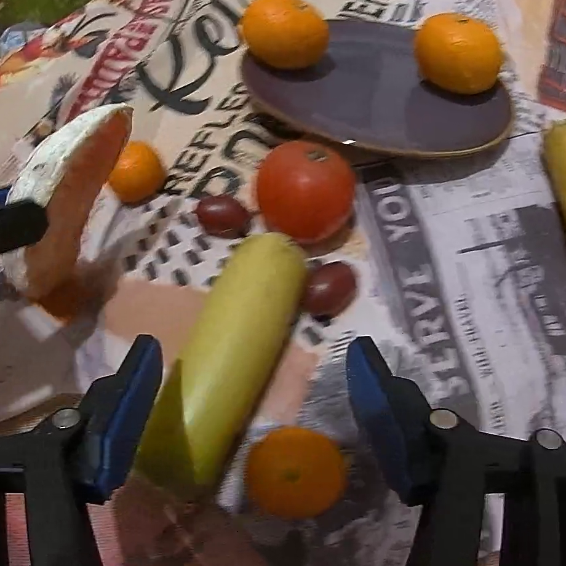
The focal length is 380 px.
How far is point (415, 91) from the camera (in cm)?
23.2
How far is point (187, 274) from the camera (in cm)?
18.4
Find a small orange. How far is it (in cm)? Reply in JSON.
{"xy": [294, 470], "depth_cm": 10.5}
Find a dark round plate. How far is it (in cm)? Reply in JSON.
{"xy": [363, 95], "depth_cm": 23.5}
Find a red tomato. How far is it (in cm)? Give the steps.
Position in the image: (305, 184)
Opposite edges: (260, 168), (351, 213)
Apparent size = √((351 − 260)² + (213 − 168)²) = 102 px
Real size ≈ 4.6 cm
Distance from the camera = focal length × real size / apparent size = 380 × 4.6 / 102 = 17.1 cm
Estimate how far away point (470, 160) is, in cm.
19.3
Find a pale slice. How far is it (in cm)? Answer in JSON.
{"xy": [66, 173], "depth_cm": 13.9}
